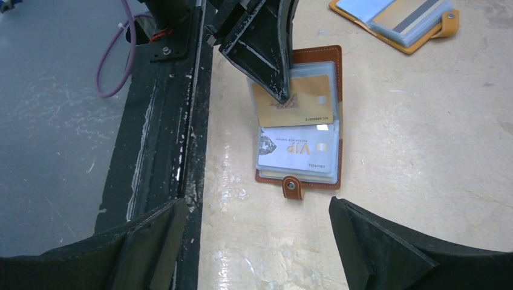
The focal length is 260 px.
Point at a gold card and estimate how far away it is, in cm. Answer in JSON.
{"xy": [307, 110], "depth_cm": 28.9}
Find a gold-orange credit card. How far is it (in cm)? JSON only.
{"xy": [405, 12], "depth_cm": 37.9}
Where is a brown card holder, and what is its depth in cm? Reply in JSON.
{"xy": [325, 54], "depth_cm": 26.3}
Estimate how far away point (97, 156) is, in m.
0.395
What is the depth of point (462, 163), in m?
0.294
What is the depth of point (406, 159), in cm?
30.8
